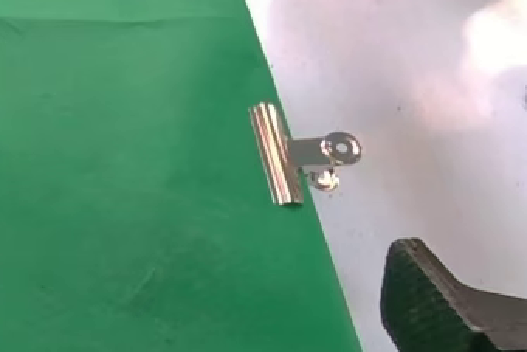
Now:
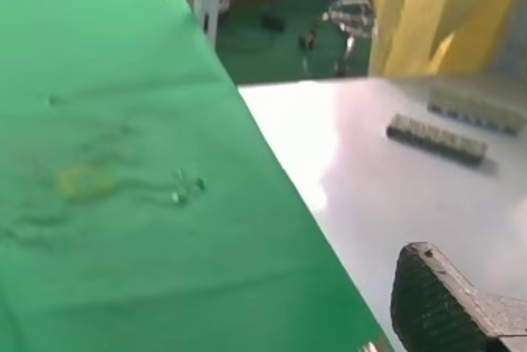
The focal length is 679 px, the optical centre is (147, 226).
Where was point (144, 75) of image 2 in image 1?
out of view
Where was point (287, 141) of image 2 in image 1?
out of view
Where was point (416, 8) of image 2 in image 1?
out of view
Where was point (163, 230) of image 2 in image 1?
out of view
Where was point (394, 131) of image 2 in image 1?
out of view
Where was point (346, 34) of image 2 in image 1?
out of view
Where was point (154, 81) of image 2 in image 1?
out of view
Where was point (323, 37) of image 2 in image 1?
out of view
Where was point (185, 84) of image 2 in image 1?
out of view
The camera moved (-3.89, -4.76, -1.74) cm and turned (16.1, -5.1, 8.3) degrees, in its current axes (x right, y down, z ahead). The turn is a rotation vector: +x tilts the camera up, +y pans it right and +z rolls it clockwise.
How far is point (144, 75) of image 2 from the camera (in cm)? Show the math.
In image 1: out of view, so can't triangulate
Estimated depth ~ 69.3 cm
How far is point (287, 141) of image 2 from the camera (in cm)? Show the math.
In image 1: out of view, so can't triangulate
Estimated depth ~ 77.5 cm
